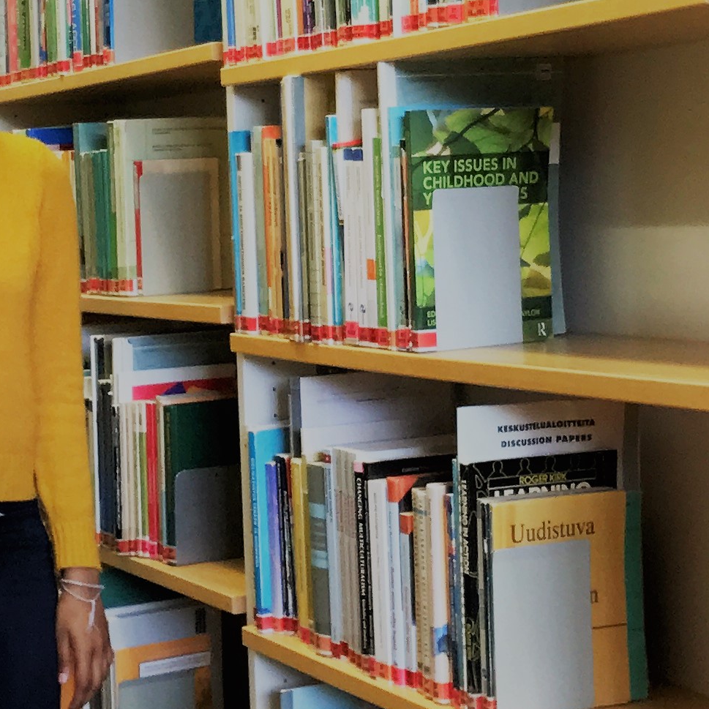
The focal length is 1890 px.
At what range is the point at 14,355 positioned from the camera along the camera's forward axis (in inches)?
92.1

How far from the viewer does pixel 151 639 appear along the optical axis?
2.97m

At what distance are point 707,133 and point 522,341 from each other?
1.00ft

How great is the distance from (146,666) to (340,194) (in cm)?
106

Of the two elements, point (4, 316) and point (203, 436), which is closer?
point (4, 316)

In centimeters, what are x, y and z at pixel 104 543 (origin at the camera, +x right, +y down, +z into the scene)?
(-40, 30, 302)

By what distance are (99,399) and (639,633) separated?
1167 millimetres

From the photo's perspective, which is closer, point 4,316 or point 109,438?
point 4,316

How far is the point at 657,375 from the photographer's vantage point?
1701mm

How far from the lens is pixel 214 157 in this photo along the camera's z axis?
298 cm

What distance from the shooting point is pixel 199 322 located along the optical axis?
121 inches

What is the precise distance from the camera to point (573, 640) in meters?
2.02

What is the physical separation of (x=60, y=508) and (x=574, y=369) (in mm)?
827

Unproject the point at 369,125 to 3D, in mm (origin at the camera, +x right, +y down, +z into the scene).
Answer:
(16, -255, 2125)

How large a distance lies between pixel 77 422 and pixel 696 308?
31.1 inches

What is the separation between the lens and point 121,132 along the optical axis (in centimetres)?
292

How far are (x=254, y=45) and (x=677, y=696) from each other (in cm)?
96

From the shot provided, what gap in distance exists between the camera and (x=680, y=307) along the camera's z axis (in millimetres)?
2156

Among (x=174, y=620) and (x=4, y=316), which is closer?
(x=4, y=316)

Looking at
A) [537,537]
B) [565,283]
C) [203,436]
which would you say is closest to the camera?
[537,537]

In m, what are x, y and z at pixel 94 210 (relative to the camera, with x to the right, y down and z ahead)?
(-0.42, -0.23, 3.06)

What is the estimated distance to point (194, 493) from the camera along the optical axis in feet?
9.27

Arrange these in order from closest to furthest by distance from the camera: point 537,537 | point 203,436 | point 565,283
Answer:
point 537,537 < point 565,283 < point 203,436
